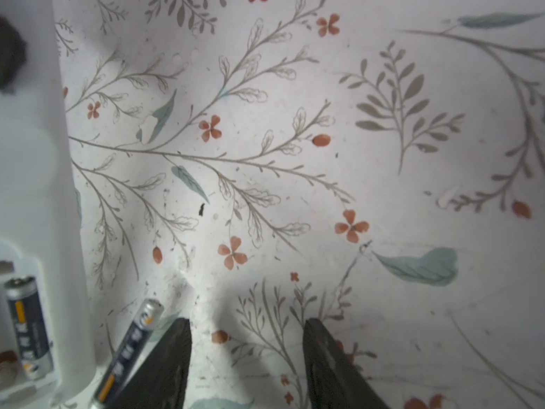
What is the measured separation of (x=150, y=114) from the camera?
0.428ft

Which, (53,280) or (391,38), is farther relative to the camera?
(391,38)

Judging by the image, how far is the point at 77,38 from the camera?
151 mm

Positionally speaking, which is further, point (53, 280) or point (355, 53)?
point (355, 53)

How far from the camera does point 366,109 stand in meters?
0.110

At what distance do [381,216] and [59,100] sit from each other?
12.5cm

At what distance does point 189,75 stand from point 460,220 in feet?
0.473

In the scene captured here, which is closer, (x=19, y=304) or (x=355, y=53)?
(x=19, y=304)

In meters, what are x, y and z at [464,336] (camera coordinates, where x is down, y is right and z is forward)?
(0.044, 0.068, 0.094)

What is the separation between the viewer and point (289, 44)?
0.396 ft

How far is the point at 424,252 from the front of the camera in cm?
9.9

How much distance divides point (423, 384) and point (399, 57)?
0.407ft

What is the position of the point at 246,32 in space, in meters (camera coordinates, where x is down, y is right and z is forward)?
(-0.089, -0.015, 0.126)

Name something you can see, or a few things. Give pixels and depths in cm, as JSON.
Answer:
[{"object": "seated battery", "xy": [28, 328], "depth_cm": 8.1}, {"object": "floral-printed table", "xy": [349, 140], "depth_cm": 10.9}, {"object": "loose battery", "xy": [128, 353], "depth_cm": 9.6}]

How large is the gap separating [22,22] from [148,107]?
0.076 m

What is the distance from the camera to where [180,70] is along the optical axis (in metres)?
0.131

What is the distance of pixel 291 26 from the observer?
0.399ft

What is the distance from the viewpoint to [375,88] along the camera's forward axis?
0.110 m
